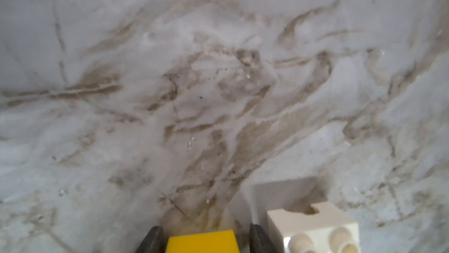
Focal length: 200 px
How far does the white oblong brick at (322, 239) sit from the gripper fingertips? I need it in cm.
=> Close to 5.1 cm.
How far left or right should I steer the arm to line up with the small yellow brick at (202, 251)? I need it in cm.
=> About 0.2 cm to the left, I think.
